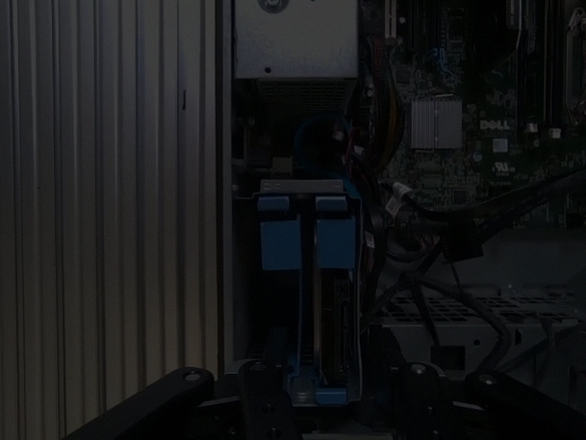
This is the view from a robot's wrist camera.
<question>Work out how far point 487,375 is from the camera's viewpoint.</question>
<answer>Point 487,375 has a depth from the camera of 10.7 centimeters.</answer>
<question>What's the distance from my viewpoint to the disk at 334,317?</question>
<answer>From the look of it, the disk at 334,317 is 20.7 centimeters from the camera.</answer>
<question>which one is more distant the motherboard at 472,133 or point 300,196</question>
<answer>Of the motherboard at 472,133 and point 300,196, the camera is farther from the motherboard at 472,133.</answer>
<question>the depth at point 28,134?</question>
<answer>Measured from the camera, point 28,134 is 36.2 centimeters away.</answer>
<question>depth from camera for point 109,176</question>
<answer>Point 109,176 has a depth from the camera of 36.0 centimeters.</answer>
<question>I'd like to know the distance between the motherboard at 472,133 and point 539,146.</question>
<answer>The distance of the motherboard at 472,133 from point 539,146 is about 6.1 centimeters.</answer>
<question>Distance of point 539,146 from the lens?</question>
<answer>From the lens, point 539,146 is about 32.9 centimeters away.</answer>
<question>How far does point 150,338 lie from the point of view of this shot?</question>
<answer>Measured from the camera, point 150,338 is 36.2 centimeters away.</answer>
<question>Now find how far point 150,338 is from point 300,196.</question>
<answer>The vector from point 300,196 to point 150,338 has a length of 24.5 centimeters.</answer>
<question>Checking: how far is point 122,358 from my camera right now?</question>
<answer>From the viewpoint of this photo, point 122,358 is 36.3 centimeters away.</answer>
